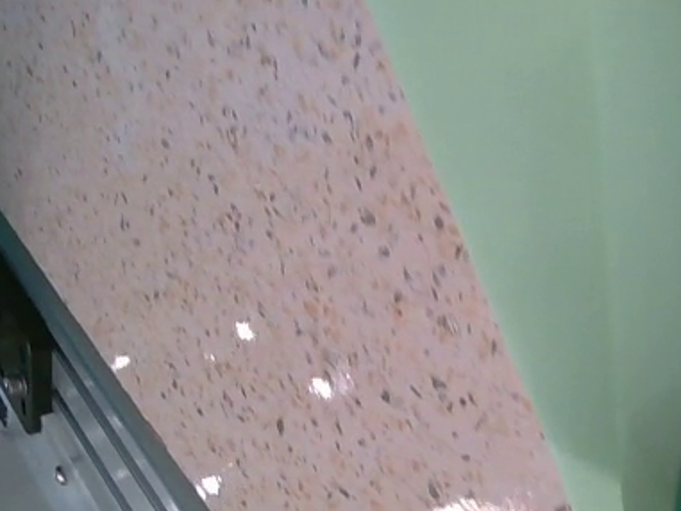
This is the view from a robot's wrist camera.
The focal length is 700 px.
* **measured depth of the aluminium rail seen at (63, 451):** 35.7 centimeters
* **point (394, 202) distance to camera:** 14.3 centimeters
* **point (394, 202)–the aluminium rail seen at (63, 451) distance:** 28.2 centimeters
* **measured depth of point (126, 2):** 22.1 centimeters
* **nearer to lens (point (34, 108) / point (615, 181)):** point (615, 181)
* **measured depth of point (672, 208):** 9.4 centimeters
